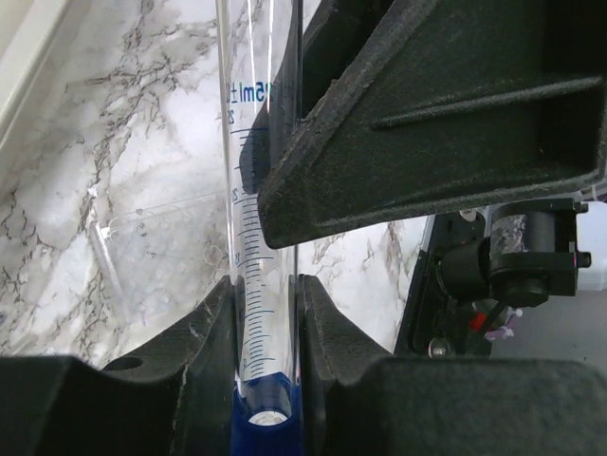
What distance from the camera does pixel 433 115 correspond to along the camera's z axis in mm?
95

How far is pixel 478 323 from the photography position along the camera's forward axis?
1.537ft

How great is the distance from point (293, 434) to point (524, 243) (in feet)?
0.994

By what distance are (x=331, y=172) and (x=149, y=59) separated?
334mm

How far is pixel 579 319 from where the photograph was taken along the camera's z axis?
1.879 ft

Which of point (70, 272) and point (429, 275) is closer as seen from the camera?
point (70, 272)

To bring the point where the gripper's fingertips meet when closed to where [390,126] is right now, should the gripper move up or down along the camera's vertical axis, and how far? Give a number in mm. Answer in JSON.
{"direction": "up", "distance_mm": 44}

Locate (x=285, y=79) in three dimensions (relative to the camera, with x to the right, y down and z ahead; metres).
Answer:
(-0.005, -0.039, 0.109)

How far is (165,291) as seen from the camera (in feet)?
1.045

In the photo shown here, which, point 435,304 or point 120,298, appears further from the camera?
point 435,304

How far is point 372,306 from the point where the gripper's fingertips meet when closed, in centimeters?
28.2

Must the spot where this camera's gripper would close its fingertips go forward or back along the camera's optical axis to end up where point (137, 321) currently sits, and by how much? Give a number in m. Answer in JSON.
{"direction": "forward", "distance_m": 0.154}

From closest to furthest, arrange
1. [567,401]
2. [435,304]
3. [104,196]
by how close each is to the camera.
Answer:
[567,401], [104,196], [435,304]

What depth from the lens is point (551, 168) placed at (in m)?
0.102

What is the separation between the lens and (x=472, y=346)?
457 mm

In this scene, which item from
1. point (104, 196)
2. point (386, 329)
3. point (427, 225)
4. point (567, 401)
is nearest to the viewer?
point (567, 401)

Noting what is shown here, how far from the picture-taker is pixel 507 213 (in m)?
0.373

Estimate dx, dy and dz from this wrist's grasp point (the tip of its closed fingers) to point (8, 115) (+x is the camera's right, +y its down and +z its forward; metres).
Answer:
(-0.112, -0.068, 0.019)

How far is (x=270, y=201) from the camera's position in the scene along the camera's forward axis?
95 mm

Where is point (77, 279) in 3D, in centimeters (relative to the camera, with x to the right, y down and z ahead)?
(-16.4, 3.7, 29.0)

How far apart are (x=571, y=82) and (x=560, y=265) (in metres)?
0.283

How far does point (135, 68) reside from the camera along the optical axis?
0.355 m

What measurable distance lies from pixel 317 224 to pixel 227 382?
0.140 feet

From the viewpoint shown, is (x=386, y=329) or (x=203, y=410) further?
(x=386, y=329)

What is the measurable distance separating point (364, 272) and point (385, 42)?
1.129 feet

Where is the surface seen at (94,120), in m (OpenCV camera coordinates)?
(-0.169, -0.087, 0.326)

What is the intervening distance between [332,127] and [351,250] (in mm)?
330
